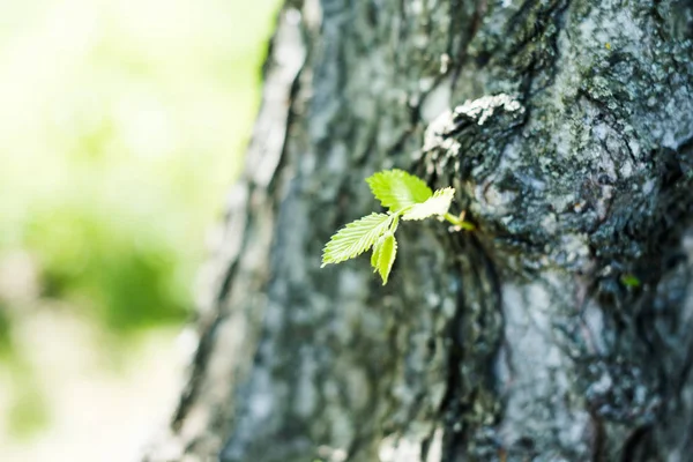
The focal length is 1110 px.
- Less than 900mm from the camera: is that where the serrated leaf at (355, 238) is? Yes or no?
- yes
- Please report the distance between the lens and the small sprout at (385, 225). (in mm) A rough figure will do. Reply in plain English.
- 405mm or so.
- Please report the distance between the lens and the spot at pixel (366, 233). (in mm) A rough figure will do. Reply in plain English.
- Its depth is about 404mm.
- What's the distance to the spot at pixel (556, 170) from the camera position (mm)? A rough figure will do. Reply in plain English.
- It's 411mm away.
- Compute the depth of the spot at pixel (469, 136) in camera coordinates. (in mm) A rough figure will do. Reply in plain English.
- Roughly 419mm.
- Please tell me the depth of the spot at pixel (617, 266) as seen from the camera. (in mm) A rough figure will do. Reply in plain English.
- I'd say 435mm.
